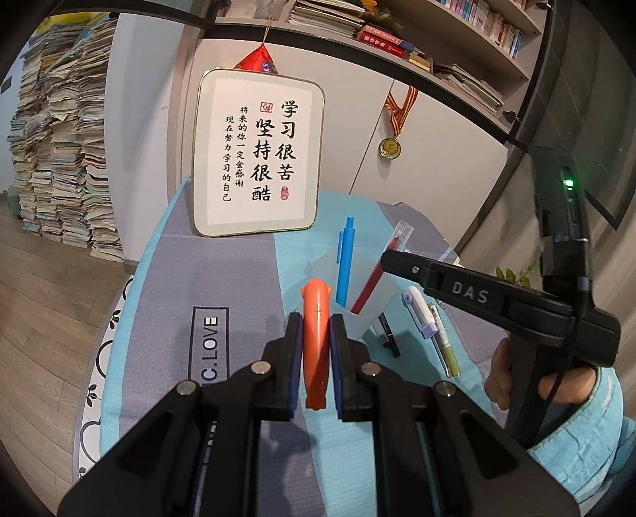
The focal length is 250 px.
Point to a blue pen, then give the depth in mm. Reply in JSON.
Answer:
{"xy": [345, 265], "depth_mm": 214}

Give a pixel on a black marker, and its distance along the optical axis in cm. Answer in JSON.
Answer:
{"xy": [388, 338], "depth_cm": 27.6}

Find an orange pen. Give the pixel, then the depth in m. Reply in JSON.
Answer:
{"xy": [315, 342], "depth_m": 0.112}

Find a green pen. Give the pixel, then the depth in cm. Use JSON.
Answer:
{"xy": [447, 348], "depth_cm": 28.2}

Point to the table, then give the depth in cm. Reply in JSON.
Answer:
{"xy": [239, 286], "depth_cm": 27.3}

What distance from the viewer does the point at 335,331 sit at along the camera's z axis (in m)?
0.105

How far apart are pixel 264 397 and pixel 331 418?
16.1 cm

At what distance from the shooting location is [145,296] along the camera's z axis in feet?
0.715

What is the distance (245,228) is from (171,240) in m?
0.108

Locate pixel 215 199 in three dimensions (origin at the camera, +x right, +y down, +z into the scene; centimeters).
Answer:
(-14.0, -8.2, 30.2)

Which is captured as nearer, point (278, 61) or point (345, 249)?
point (345, 249)

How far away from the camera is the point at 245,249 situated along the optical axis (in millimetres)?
320

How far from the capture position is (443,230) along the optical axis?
0.863 metres

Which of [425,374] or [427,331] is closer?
[425,374]

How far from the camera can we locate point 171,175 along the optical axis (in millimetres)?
571

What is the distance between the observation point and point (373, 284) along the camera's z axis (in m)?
0.203

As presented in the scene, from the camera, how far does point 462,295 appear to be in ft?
0.323

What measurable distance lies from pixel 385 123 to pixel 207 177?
51.8 centimetres

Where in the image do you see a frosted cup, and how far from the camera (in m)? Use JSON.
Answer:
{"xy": [359, 323], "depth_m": 0.203}

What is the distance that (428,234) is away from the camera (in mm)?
527

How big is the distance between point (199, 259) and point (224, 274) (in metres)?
0.041

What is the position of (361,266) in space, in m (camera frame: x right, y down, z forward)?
(0.041, 0.007, 0.231)

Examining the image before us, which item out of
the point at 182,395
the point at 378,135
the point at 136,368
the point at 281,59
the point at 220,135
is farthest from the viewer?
the point at 378,135
